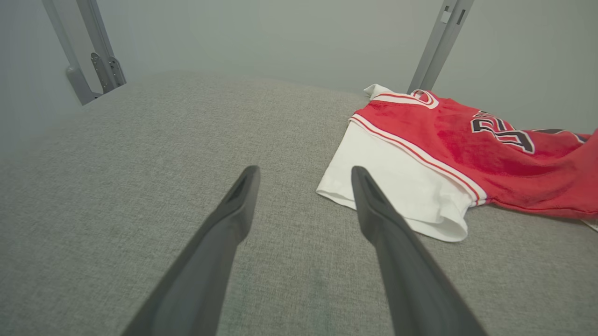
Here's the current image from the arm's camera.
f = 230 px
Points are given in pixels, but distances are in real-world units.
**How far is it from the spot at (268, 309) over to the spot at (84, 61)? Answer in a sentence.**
The estimated distance from the spot at (84, 61) to the spot at (268, 309) is 882 mm.

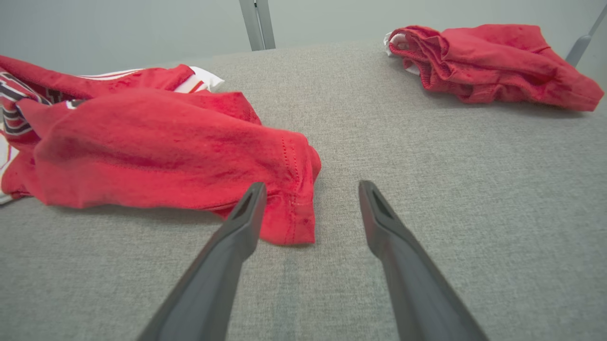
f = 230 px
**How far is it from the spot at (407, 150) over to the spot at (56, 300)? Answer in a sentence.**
The estimated distance from the spot at (56, 300) to the spot at (407, 150) is 257 mm.

